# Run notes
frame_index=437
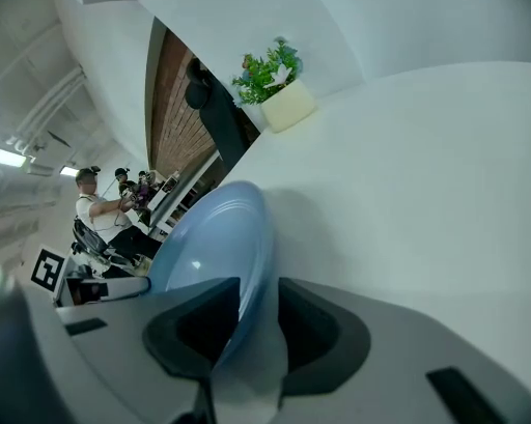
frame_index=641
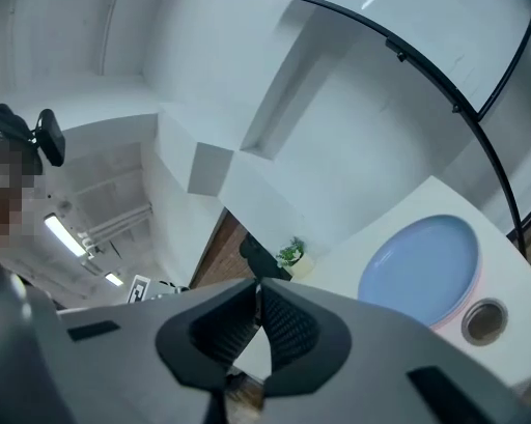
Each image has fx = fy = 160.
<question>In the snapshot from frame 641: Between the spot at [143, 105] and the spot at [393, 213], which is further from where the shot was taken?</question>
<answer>The spot at [143, 105].</answer>
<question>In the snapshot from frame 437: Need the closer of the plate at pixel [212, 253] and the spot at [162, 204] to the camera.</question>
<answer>The plate at pixel [212, 253].</answer>
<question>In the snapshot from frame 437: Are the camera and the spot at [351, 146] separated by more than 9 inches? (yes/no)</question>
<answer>No.</answer>
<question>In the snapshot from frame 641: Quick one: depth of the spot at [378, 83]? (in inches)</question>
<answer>About 18.4 inches.</answer>
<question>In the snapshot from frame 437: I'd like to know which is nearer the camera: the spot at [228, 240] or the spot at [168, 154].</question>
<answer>The spot at [228, 240].</answer>
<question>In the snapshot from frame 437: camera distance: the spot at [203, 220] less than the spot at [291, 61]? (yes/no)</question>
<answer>Yes.</answer>
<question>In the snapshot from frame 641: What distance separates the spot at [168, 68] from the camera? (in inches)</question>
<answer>About 33.2 inches.</answer>
